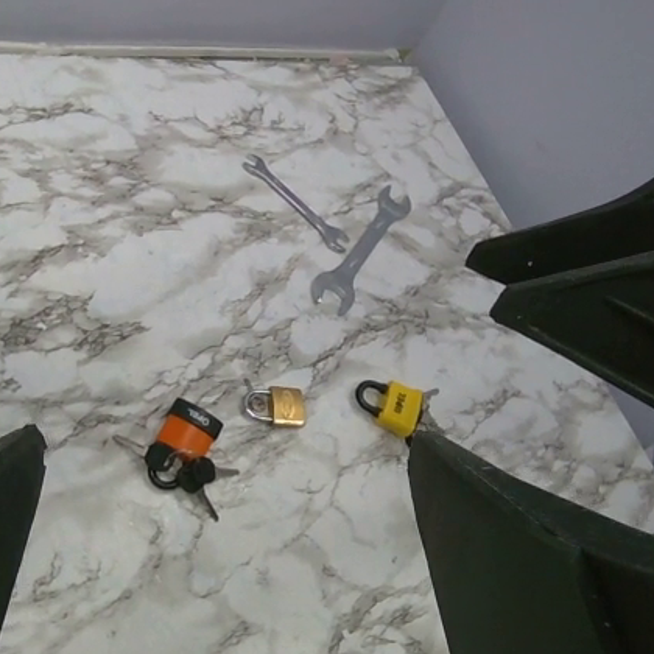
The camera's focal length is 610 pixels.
Input: I'm wondering whether the yellow padlock at (397, 414) is less wide than 3.6 cm. Reply YES or NO.
Output: NO
Input: What depth would a depth sensor at the camera report for the wrench at (256, 167)?
Output: 68.5 cm
Input: Estimate the true distance between the yellow padlock at (397, 414) and the wrench at (256, 167).
Output: 31.8 cm
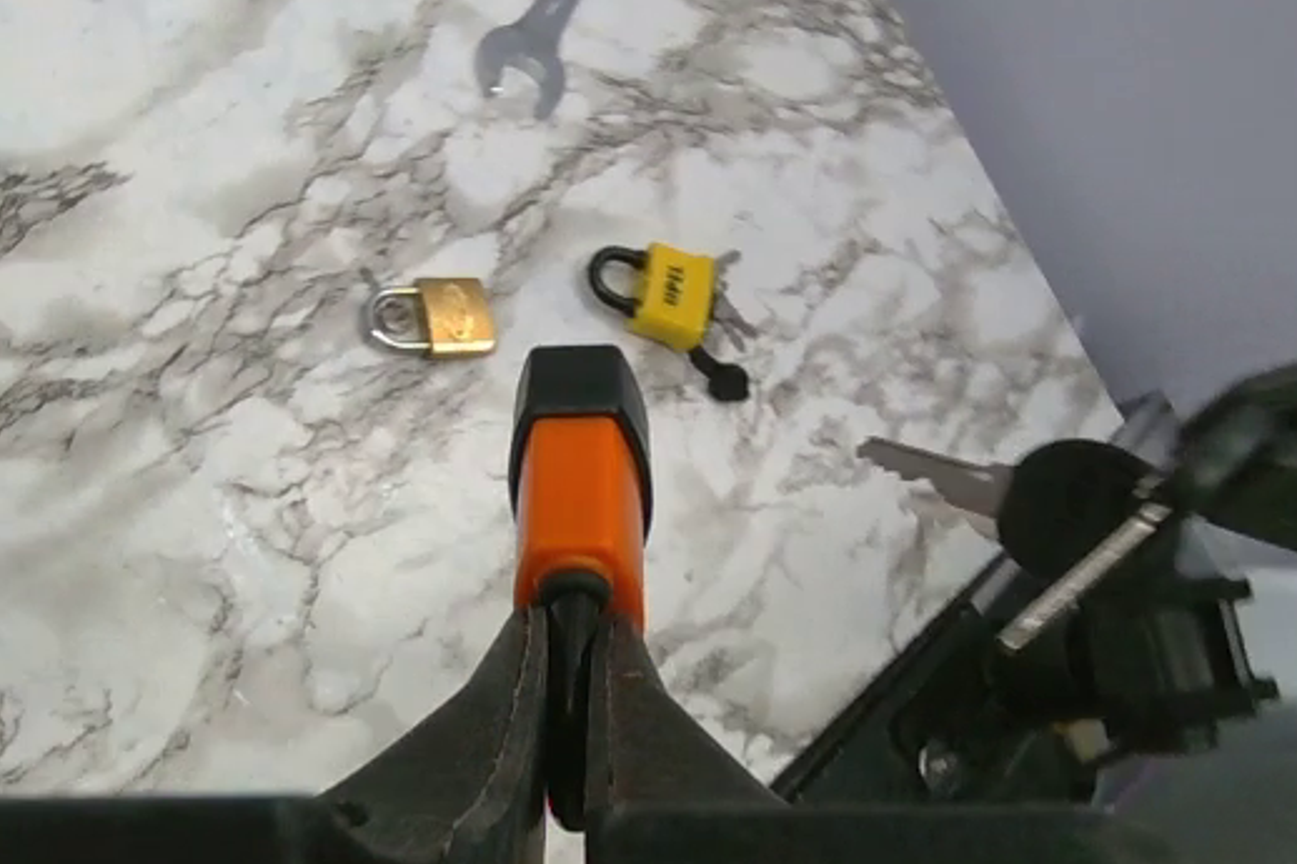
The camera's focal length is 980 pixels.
Input: What depth would a depth sensor at the camera report for the wrench at (527, 46)?
Output: 51.3 cm
Input: Estimate the true distance between the brass padlock at (454, 311) and the wrench at (527, 46).
Output: 17.2 cm
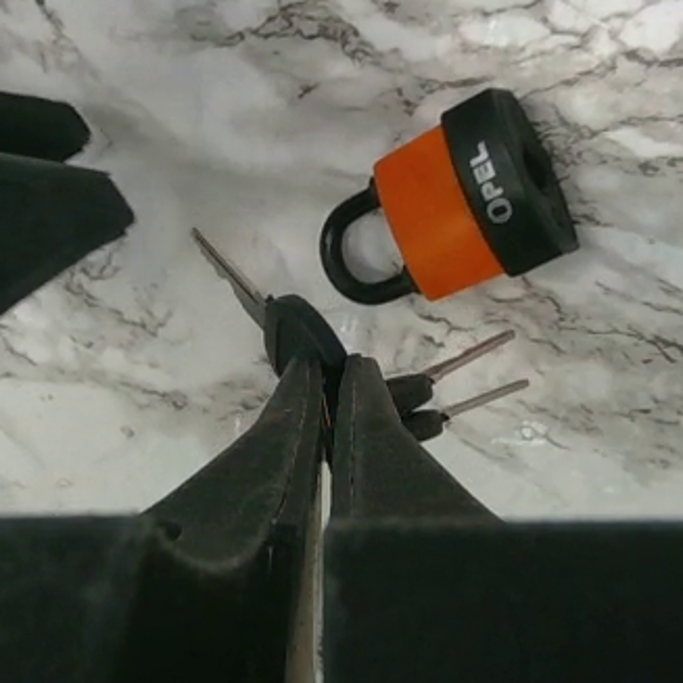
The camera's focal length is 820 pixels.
Input: What depth would a depth sensor at the camera report for the orange padlock at (473, 201)?
Output: 20.5 cm
